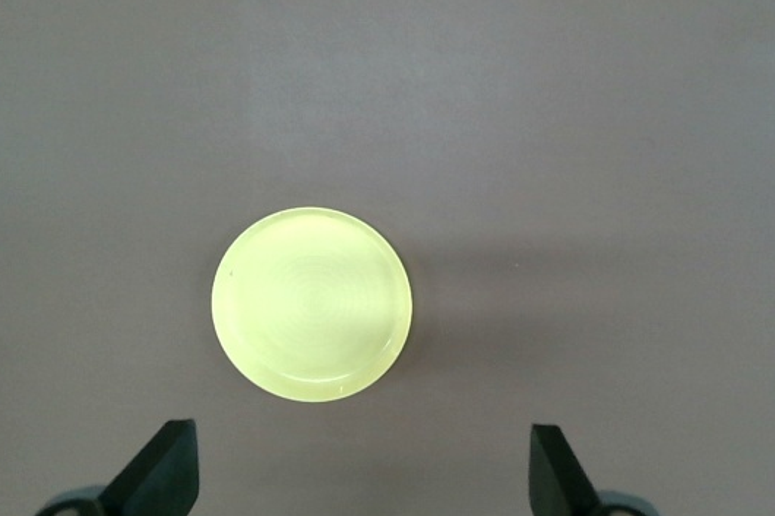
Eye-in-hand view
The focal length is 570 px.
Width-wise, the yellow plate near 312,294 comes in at 186 mm.
